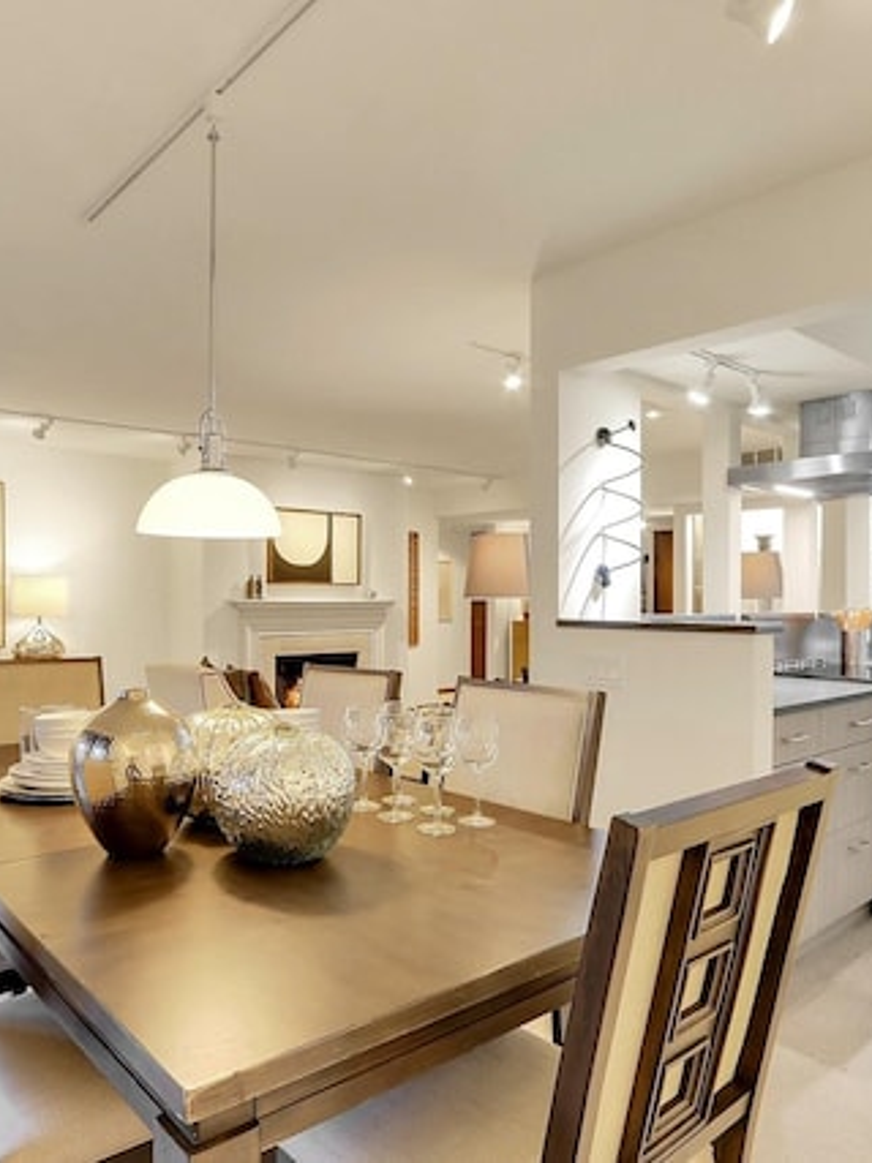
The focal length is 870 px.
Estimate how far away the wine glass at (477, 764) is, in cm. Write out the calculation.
Edges: (476, 715), (476, 828)
Physical size ≈ 22.3 cm
Size in pixels = 828 - 715 = 113 px
Distance = focal length * physical size / size in pixels = 870 * 22.3 / 113 = 171.7 cm
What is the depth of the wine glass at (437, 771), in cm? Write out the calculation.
Edges: (438, 704), (435, 835)
Physical size ≈ 27.0 cm
Size in pixels = sqrt((438 - 435)^2 + (835 - 704)^2) = 131 px
Distance = focal length * physical size / size in pixels = 870 * 27.0 / 131 = 179.3 cm
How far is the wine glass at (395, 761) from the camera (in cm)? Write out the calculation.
Edges: (396, 703), (395, 823)
Physical size ≈ 25.1 cm
Size in pixels = sqrt((396 - 395)^2 + (823 - 703)^2) = 120 px
Distance = focal length * physical size / size in pixels = 870 * 25.1 / 120 = 182.0 cm
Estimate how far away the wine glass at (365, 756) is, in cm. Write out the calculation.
Edges: (364, 708), (361, 812)
Physical size ≈ 22.3 cm
Size in pixels = sqrt((364 - 361)^2 + (812 - 708)^2) = 104 px
Distance = focal length * physical size / size in pixels = 870 * 22.3 / 104 = 186.5 cm
